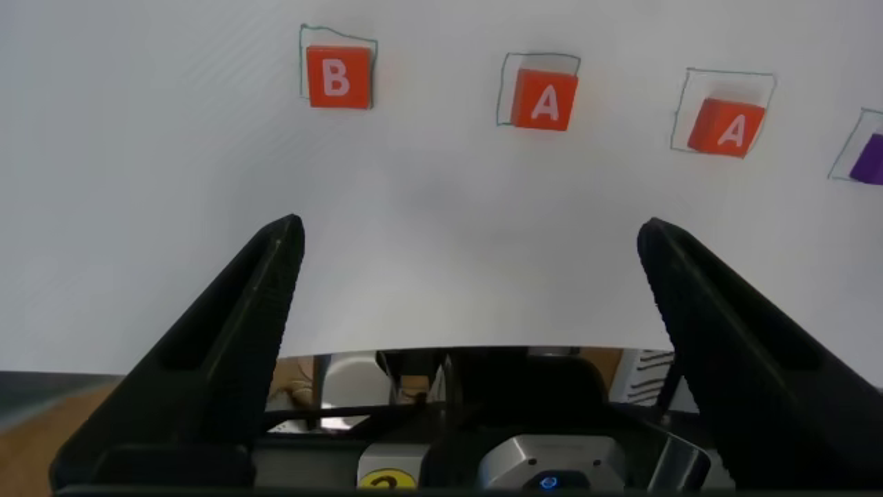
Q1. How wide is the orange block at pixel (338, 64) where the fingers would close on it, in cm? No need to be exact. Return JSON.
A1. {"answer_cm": 3}

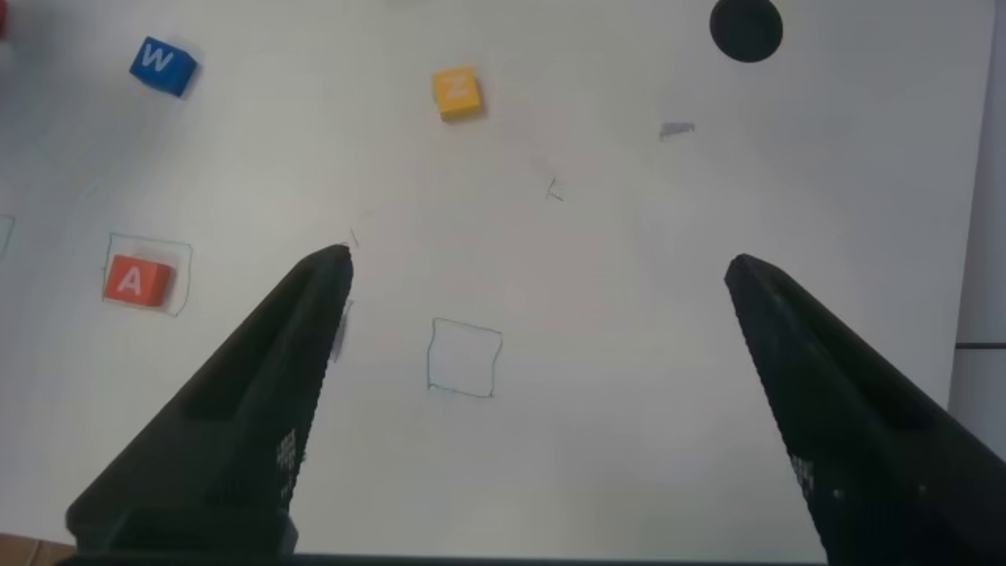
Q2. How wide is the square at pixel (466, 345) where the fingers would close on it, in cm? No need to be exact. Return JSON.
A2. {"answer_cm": 5}

